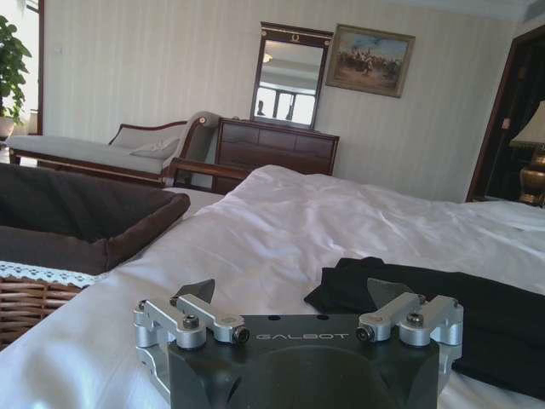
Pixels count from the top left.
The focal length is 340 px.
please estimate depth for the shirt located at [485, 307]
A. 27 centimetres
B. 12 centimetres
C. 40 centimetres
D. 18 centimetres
C.
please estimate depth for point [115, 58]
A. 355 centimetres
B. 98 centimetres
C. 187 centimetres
A.
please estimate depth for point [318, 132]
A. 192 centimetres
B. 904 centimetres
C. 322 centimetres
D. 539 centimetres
C.
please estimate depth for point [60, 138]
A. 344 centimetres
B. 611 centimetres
A.
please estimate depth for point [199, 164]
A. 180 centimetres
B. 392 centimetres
A.
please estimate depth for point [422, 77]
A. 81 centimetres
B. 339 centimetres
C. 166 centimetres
B.
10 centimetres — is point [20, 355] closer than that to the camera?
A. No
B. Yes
A.
